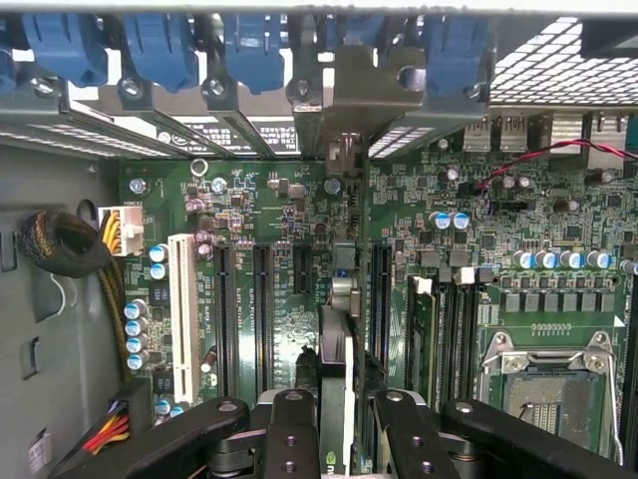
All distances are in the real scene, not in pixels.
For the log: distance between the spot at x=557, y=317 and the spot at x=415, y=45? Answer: Approx. 18.7 centimetres
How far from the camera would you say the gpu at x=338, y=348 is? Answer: Approx. 13.1 centimetres
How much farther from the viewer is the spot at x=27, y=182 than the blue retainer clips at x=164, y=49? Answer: Approx. 6.9 centimetres
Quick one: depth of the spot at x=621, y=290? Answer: Approx. 21.2 centimetres
